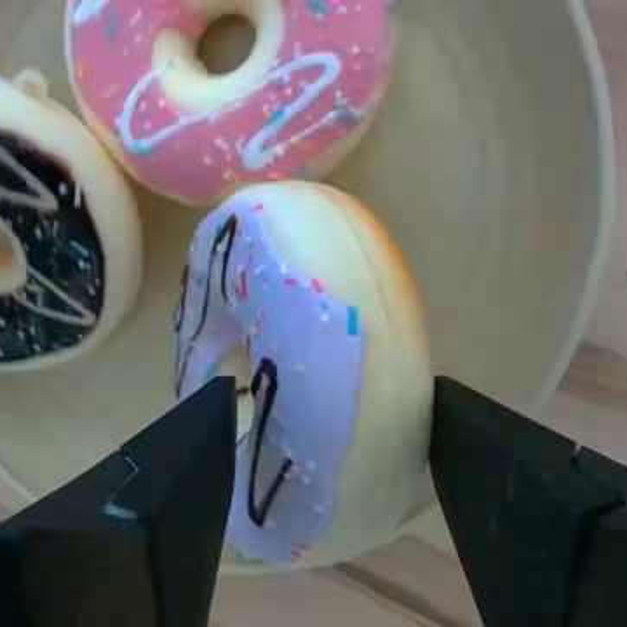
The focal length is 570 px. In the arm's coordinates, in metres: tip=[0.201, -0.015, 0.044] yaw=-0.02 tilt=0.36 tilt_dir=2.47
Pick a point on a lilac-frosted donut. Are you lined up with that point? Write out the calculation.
Lilac-frosted donut: at (300, 364)
Going straight down, the gripper lands at: (343, 409)
Offset right in the picture ~ -0.002 m
Offset up in the picture ~ 0.013 m
Picture right, in the arm's axes = (cos(yaw), sin(yaw)) = (cos(-0.02), sin(-0.02)) = (1.000, -0.020)
Picture up, in the arm's axes = (-sin(yaw), cos(yaw)) = (0.020, 1.000)
Move = offset right * picture right + offset up * picture up = -0.002 * (1.000, -0.020) + 0.013 * (0.020, 1.000) = (-0.002, 0.013) m
Goal = tip + move = (0.201, -0.015) + (-0.002, 0.013) = (0.199, -0.002) m
Distance to move = sqrt((-0.002)**2 + 0.013**2) = 0.013 m
Lined up (within 0.02 m)? 0.013 < 0.02, so yes
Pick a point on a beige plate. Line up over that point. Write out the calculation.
Beige plate: at (552, 208)
Going straight down, the gripper lands at: (343, 409)
Offset right in the picture ~ 0.041 m
Offset up in the picture ~ 0.040 m
Picture right, in the arm's axes = (cos(yaw), sin(yaw)) = (cos(-0.02), sin(-0.02)) = (1.000, -0.020)
Picture up, in the arm's axes = (-sin(yaw), cos(yaw)) = (0.020, 1.000)
Move = offset right * picture right + offset up * picture up = 0.041 * (1.000, -0.020) + 0.040 * (0.020, 1.000) = (0.042, 0.039) m
Goal = tip + move = (0.201, -0.015) + (0.042, 0.039) = (0.243, 0.024) m
Distance to move = sqrt(0.042**2 + 0.039**2) = 0.057 m
Lined up to begin with (within 0.02 m)? 0.057 >= 0.02, so no
